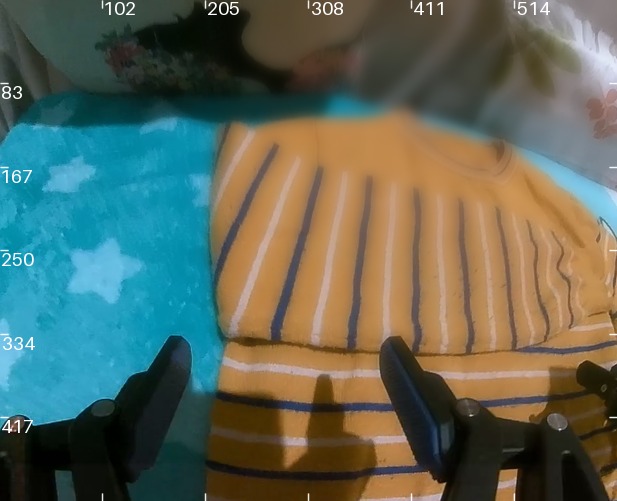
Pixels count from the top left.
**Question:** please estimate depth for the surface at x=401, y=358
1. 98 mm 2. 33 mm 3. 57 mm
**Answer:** 1

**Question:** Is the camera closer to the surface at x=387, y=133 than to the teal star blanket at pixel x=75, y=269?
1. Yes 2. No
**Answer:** 2

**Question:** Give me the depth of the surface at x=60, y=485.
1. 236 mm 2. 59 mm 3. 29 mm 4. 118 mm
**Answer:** 4

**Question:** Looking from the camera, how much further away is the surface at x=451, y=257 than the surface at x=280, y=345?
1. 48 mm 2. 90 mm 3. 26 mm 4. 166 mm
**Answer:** 1

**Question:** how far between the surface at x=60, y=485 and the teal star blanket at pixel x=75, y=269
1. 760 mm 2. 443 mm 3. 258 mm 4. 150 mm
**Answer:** 4

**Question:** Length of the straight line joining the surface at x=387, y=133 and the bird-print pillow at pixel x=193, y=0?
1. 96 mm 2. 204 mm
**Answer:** 2

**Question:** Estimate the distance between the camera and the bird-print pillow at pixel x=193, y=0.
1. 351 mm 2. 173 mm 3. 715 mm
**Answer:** 2

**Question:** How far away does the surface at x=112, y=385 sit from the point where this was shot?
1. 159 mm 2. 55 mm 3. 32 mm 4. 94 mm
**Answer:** 1

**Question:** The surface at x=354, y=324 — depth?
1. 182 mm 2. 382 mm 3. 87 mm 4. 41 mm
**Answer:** 1

